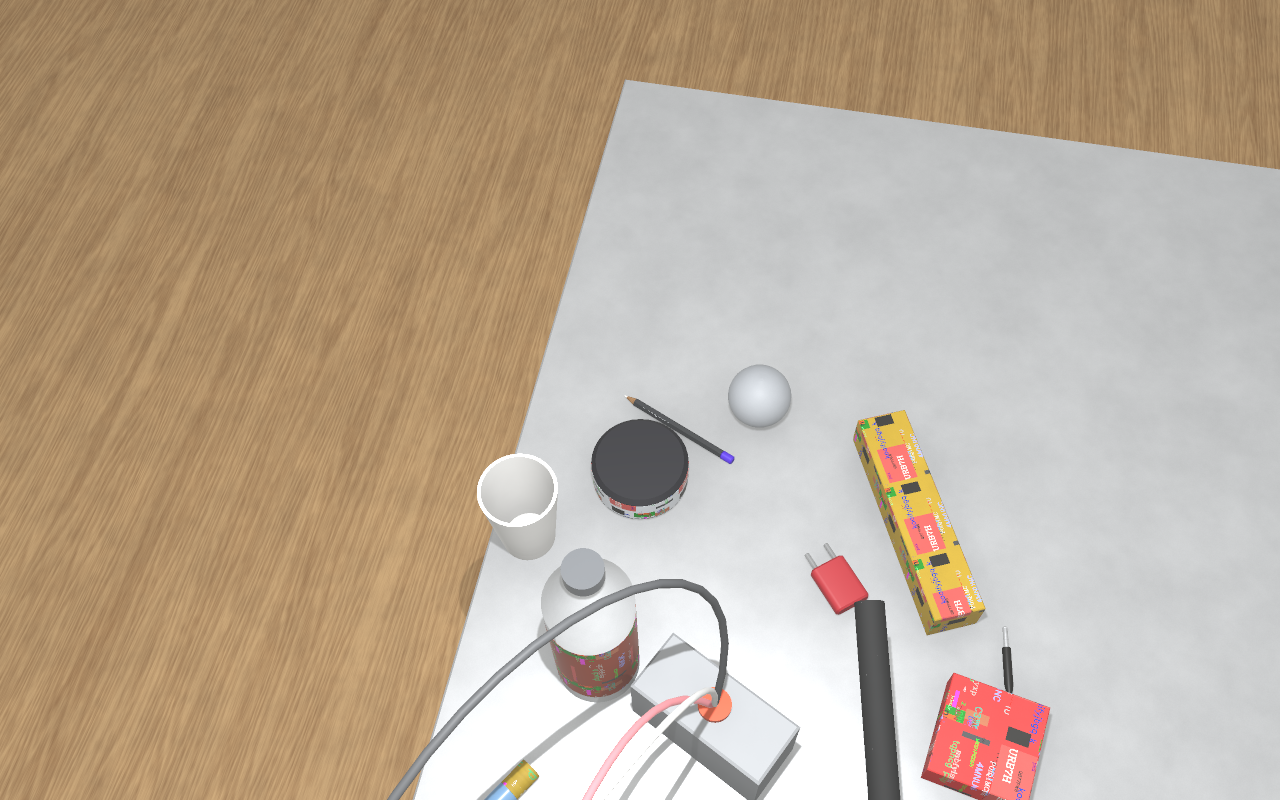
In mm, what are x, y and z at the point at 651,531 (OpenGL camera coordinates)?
(10, -115, -1035)

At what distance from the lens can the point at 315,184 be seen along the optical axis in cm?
220.3

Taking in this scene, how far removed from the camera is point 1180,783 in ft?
3.01

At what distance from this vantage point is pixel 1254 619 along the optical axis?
983 millimetres

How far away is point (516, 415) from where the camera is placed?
76.64 inches

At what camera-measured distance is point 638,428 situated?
3.433ft

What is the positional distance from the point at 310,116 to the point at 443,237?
0.41m

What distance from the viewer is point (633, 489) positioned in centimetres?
101.7

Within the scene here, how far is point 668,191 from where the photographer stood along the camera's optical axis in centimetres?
122.5

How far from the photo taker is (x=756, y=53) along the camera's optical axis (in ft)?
7.70

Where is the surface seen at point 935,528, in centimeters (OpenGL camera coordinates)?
(24.6, -10.7, -99.0)

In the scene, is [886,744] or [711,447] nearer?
[886,744]

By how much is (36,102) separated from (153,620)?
3.782 ft

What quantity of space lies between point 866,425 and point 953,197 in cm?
31.1

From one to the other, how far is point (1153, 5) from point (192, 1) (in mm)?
1960

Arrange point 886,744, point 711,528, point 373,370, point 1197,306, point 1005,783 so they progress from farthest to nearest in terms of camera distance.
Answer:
point 373,370 → point 1197,306 → point 711,528 → point 1005,783 → point 886,744

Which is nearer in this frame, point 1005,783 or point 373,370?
point 1005,783
